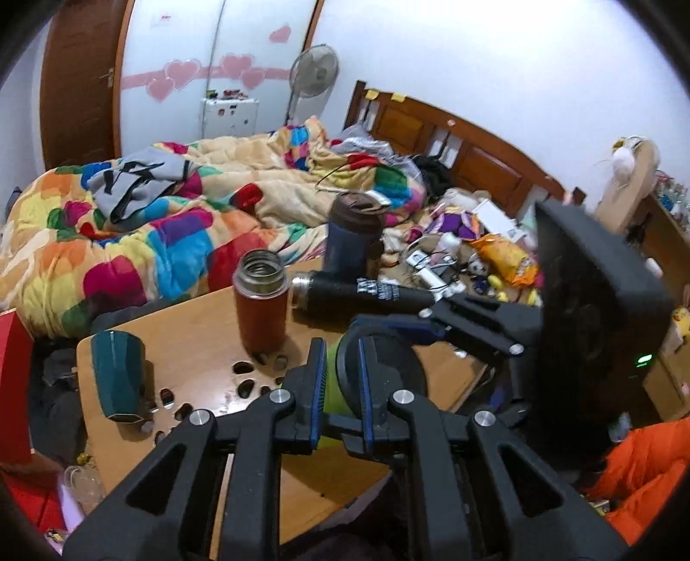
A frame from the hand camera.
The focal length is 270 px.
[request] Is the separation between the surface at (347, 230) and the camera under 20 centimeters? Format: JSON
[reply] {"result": false}
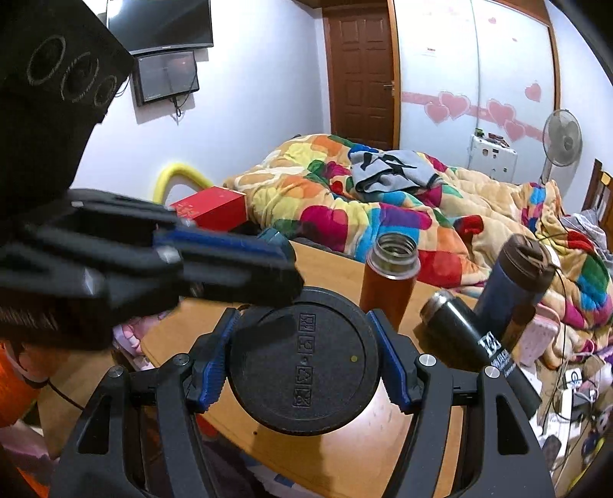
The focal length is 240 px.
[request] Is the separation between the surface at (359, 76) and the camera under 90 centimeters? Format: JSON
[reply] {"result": false}
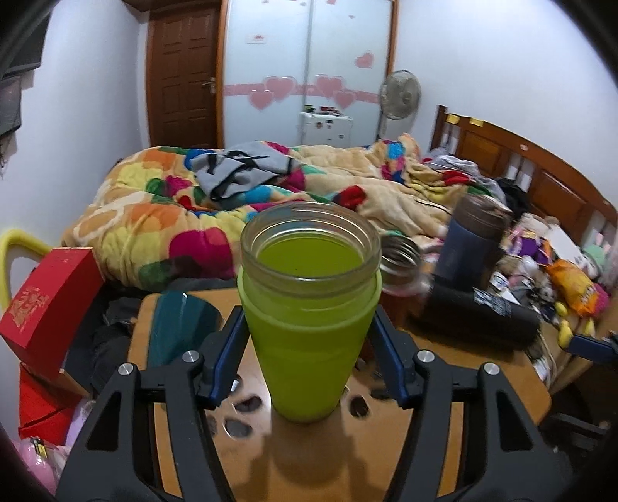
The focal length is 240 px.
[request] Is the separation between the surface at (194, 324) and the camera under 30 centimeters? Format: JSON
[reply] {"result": true}
